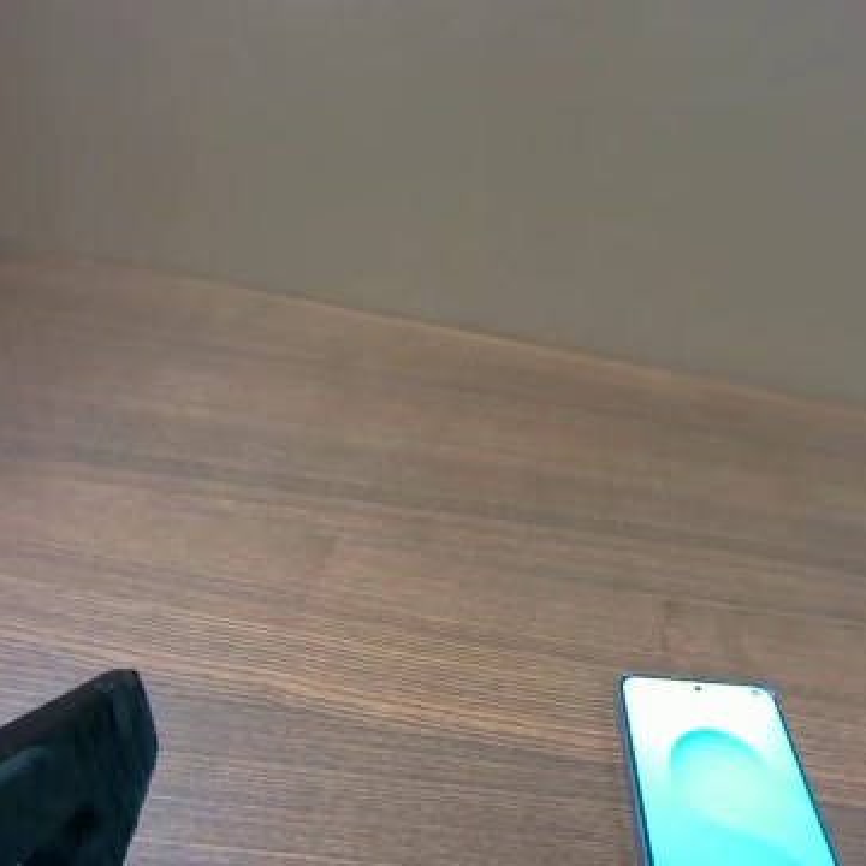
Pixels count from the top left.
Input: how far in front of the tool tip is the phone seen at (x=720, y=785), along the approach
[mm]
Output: Close to 135 mm.
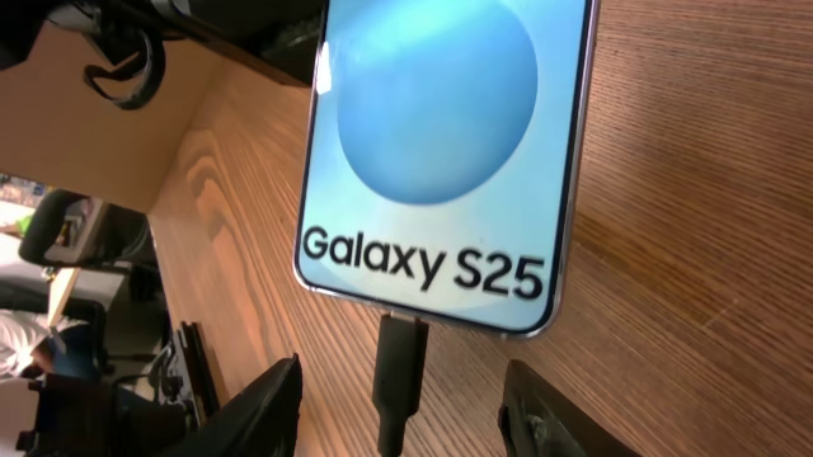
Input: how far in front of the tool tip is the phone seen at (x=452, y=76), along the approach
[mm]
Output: Close to 22 mm.
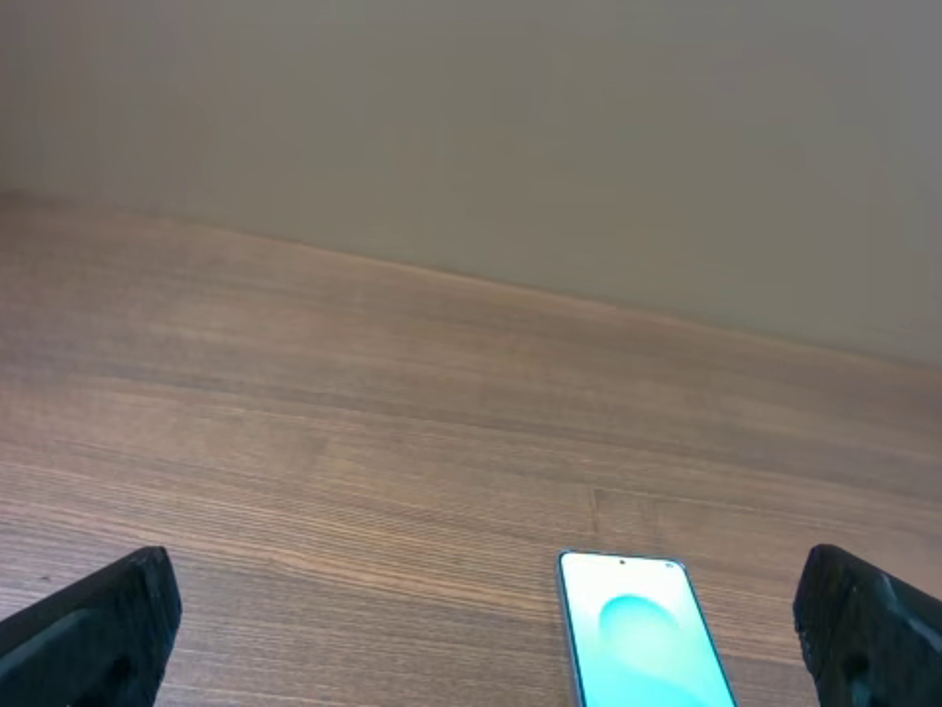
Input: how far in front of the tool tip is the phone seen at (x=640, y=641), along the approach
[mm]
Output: Close to 135 mm.
